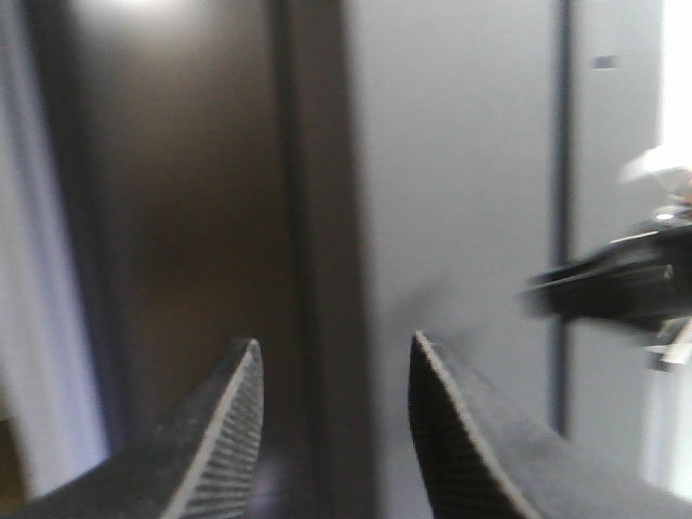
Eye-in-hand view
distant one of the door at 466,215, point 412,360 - The door at 466,215.
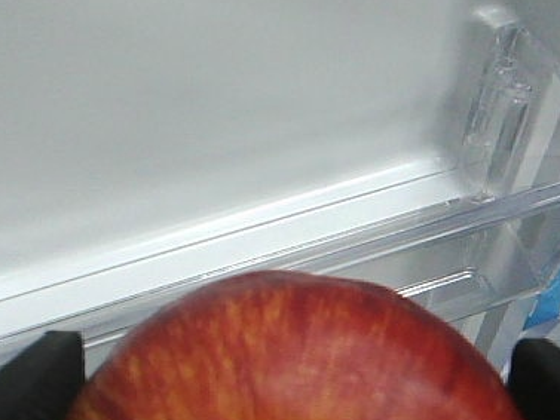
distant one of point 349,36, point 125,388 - Point 349,36.
